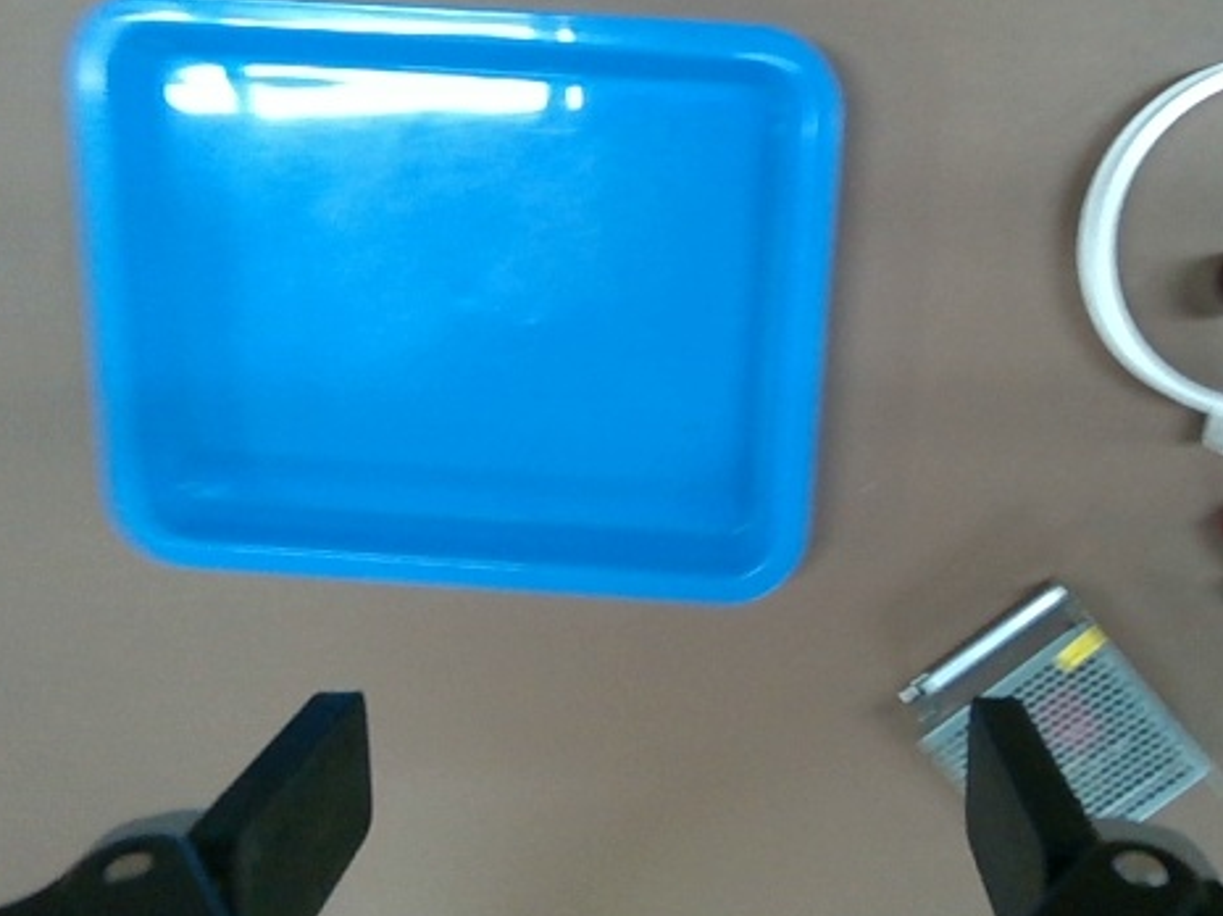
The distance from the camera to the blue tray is 49 cm.
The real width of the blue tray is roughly 34 cm.
